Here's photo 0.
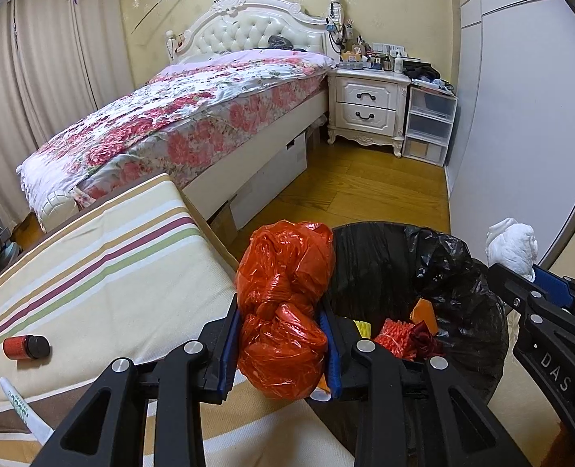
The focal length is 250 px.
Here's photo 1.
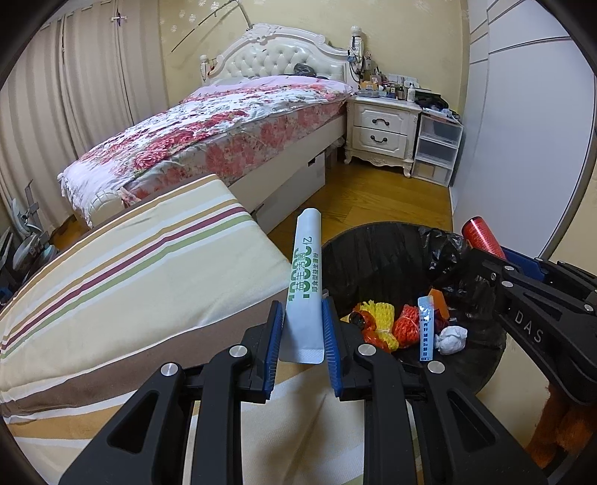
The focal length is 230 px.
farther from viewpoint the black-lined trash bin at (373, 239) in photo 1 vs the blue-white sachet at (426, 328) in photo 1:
The black-lined trash bin.
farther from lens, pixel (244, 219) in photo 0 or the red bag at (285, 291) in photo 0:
Pixel (244, 219) in photo 0.
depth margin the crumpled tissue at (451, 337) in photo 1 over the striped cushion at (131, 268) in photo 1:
2 in.
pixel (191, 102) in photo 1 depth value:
62 in.
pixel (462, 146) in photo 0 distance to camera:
43 in.
